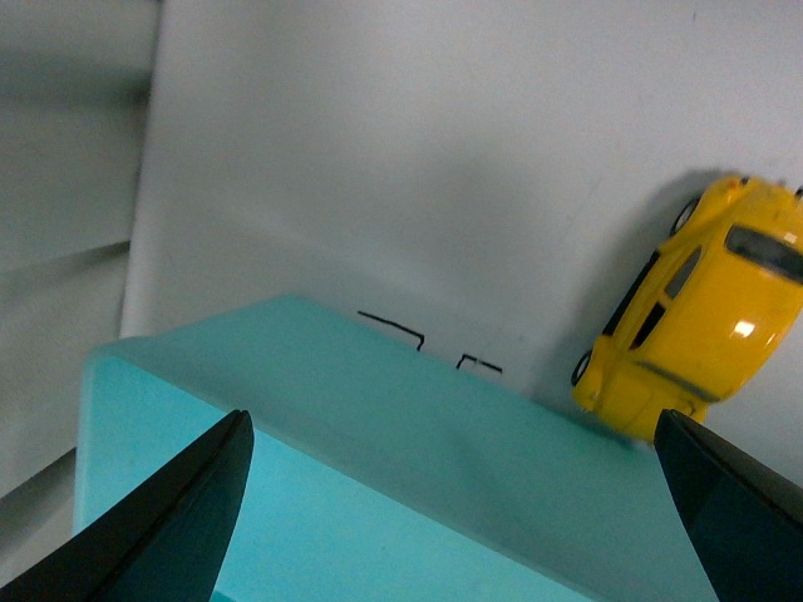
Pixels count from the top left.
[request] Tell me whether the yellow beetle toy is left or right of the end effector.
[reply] right
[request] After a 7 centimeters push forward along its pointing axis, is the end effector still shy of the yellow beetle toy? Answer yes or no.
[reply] No.
